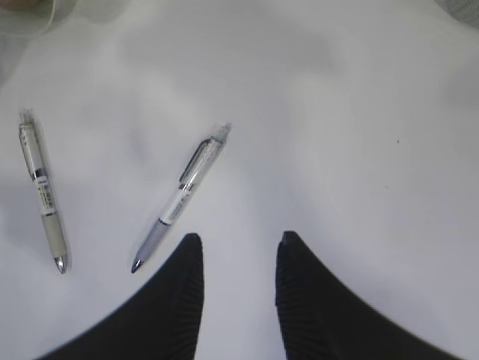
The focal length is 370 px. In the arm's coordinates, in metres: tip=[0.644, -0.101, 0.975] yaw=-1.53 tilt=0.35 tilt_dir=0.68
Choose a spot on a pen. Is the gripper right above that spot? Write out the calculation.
Pen: at (206, 153)
Spot straight below the gripper: (279, 164)
Offset right in the picture: about -0.059 m
Offset up in the picture: about 0.009 m
Picture right, in the arm's axes = (cos(yaw), sin(yaw)) = (cos(-1.53), sin(-1.53)) = (0.041, -0.999)
Picture up, in the arm's axes = (-sin(yaw), cos(yaw)) = (0.999, 0.041)
Move = offset right * picture right + offset up * picture up = -0.059 * (0.041, -0.999) + 0.009 * (0.999, 0.041) = (0.007, 0.059) m
New position = tip + move = (0.644, -0.101) + (0.007, 0.059) = (0.651, -0.042) m
Distance to move = sqrt(0.007^2 + 0.059^2) = 0.059 m
Lined up (within 0.02 m)? 0.059 >= 0.02, so no
